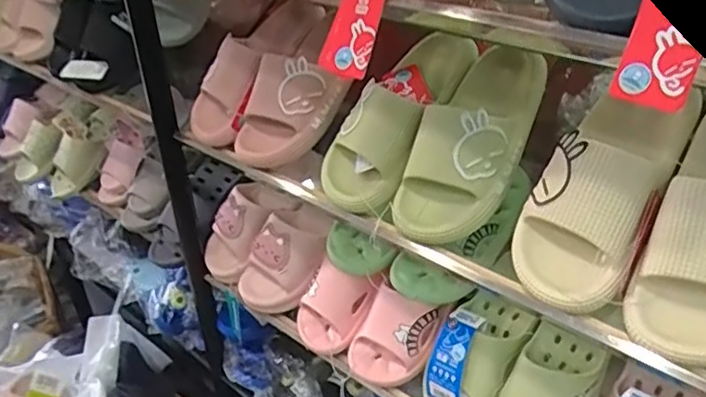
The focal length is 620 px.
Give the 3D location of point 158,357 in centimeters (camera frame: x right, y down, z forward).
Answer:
(-42.9, 35.1, 137.6)

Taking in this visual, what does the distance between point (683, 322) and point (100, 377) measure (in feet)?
3.446

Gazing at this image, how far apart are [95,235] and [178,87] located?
0.436 m

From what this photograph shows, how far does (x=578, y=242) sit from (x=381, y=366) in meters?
0.377

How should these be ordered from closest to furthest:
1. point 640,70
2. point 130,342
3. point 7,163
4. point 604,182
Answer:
1. point 640,70
2. point 604,182
3. point 130,342
4. point 7,163

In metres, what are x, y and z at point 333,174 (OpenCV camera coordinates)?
(-0.024, -0.029, 0.741)

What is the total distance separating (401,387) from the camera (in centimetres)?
84.0

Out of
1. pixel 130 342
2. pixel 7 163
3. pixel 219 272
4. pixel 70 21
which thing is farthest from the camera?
pixel 7 163

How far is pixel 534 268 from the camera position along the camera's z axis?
0.591 m

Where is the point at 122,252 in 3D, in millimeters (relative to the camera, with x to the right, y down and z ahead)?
(-491, 115, 1330)

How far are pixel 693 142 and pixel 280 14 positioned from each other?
0.567m

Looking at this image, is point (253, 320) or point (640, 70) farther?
point (253, 320)

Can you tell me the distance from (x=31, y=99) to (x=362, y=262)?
956 mm

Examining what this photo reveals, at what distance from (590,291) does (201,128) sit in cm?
60.4

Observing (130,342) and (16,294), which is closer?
(130,342)

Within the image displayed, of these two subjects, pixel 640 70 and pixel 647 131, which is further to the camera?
pixel 647 131

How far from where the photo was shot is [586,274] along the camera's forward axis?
559mm

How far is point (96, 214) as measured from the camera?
4.843ft

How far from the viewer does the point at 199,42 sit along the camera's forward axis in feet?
3.558

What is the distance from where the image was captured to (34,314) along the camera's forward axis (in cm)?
167.4

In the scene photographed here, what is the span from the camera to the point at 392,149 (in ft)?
2.304

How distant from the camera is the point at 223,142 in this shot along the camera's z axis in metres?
0.874

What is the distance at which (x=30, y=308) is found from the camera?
168.4 centimetres
